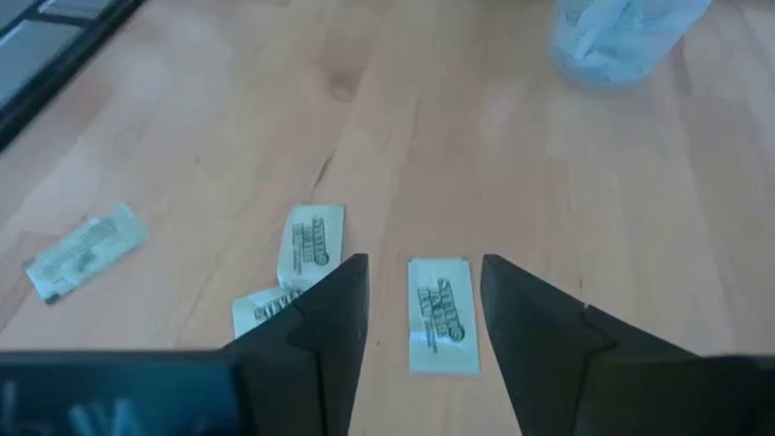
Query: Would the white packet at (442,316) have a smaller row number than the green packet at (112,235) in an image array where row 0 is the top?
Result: no
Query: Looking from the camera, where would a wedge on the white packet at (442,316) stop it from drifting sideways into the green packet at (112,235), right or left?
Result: left
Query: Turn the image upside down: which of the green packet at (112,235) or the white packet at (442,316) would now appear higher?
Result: the white packet
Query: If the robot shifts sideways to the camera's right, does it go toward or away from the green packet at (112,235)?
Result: away from
